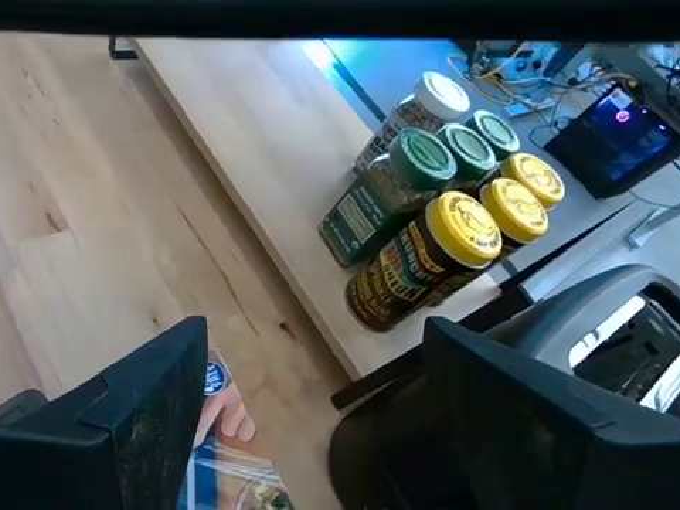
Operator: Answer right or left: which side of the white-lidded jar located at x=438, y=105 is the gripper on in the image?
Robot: left
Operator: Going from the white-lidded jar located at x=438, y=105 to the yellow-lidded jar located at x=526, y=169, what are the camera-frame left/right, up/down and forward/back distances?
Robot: right: 62 millimeters, down: 51 millimeters, back: 10 millimeters
